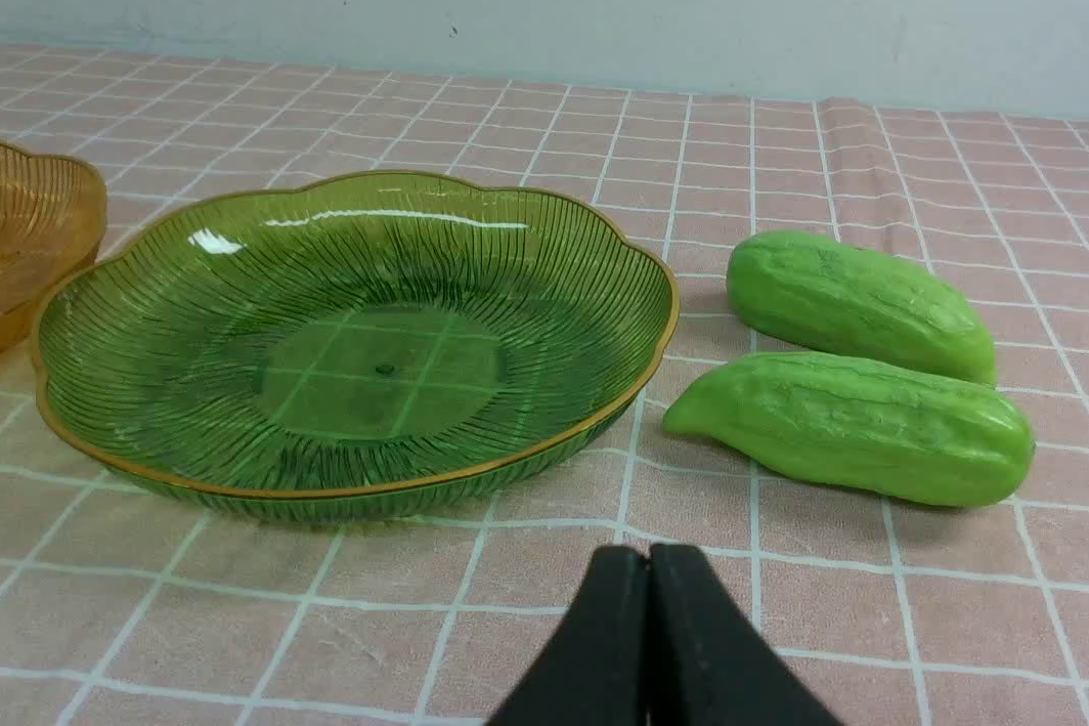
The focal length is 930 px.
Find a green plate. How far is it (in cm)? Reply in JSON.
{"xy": [350, 492], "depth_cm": 28.9}
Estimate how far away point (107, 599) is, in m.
0.30
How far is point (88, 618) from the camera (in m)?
0.29
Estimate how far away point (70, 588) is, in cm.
30.4
